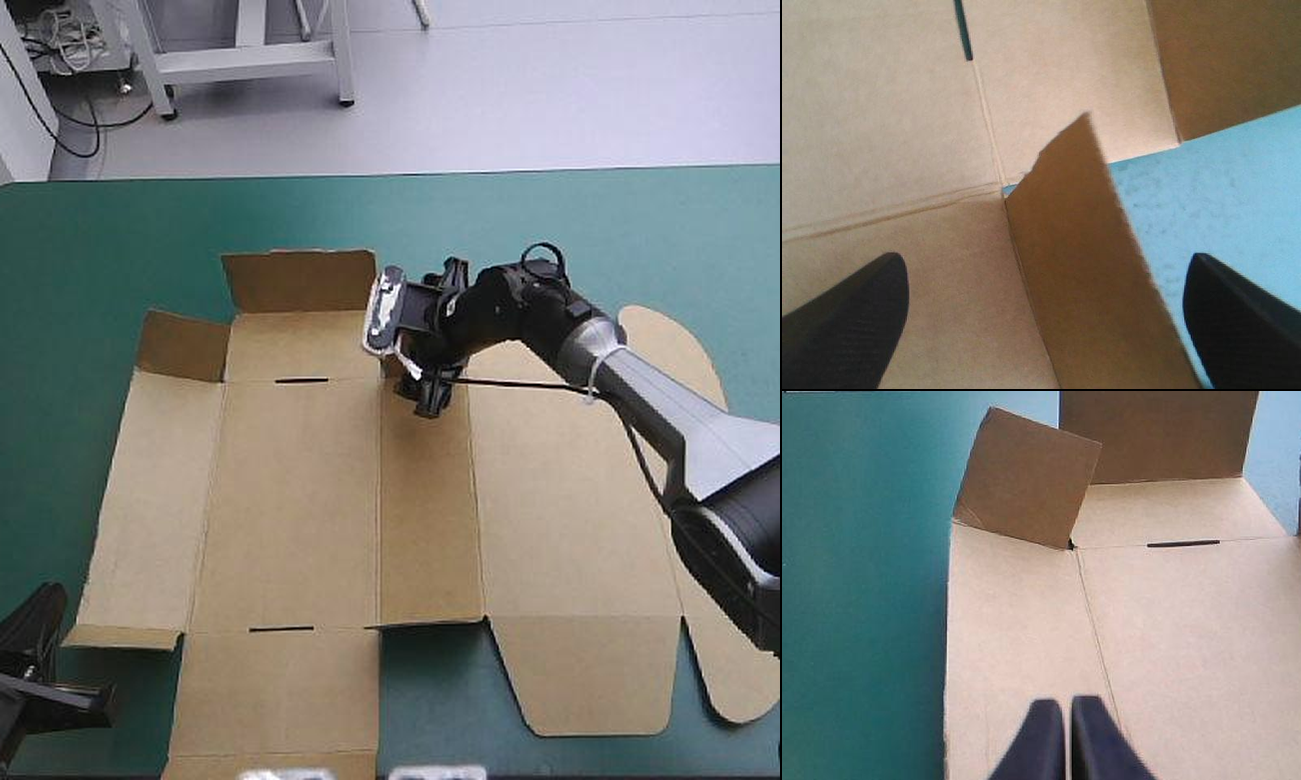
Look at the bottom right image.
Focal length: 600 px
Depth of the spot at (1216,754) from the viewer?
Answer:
32.7 cm
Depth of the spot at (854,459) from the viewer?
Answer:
59.4 cm
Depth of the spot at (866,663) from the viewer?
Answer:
38.4 cm
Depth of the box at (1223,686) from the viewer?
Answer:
36.5 cm
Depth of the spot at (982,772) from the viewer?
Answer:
30.8 cm
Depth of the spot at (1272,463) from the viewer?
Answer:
58.8 cm
